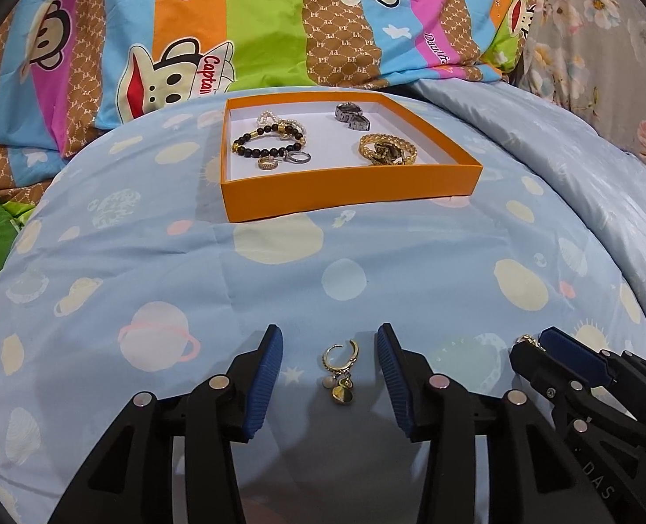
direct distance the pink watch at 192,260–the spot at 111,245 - no pink watch in this image
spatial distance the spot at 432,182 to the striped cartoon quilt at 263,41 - 16 in
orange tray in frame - yes
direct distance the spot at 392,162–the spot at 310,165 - 3 in
